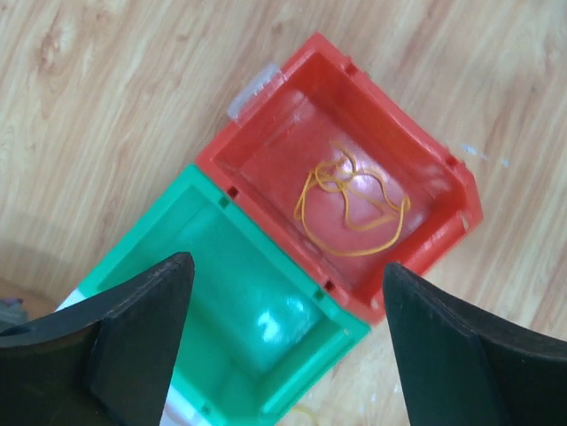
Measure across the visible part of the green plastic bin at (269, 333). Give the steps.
Actual span ≈ 17.9 cm
Opposite edges: (132, 229), (306, 390)
Apparent span = √((306 − 132)² + (390 − 229)²) = 237 px
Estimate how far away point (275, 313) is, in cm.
33.4
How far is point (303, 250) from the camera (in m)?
0.254
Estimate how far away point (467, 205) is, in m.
0.267
